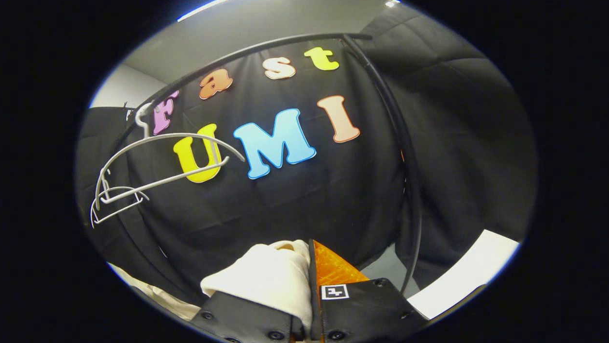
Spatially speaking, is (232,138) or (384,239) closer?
(232,138)

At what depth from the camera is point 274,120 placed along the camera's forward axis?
2.384 ft

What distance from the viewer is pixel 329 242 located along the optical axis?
85.0 cm

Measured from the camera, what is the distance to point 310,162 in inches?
30.19

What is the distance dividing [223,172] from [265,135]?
0.30 meters

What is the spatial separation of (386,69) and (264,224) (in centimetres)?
117.9

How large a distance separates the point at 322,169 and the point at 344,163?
12.9 cm

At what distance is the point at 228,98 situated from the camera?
68.5cm

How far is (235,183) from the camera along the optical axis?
27.76 inches

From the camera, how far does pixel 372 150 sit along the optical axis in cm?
81.9

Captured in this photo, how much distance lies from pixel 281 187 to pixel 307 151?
0.23 metres

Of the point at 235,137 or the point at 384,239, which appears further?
the point at 384,239

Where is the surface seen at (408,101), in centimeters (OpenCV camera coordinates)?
(52.5, -40.9, 58.3)

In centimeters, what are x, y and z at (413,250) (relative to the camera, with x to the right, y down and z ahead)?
(78.6, 63.5, 76.3)

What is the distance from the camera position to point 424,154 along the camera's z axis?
598 mm

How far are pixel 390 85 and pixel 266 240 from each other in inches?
47.10

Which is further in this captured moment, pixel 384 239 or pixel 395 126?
pixel 384 239

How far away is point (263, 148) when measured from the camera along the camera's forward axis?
0.72 meters

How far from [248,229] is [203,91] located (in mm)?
935

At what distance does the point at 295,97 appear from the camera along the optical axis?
0.74 meters

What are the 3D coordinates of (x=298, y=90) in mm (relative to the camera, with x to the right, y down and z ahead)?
(-34, -504, 745)
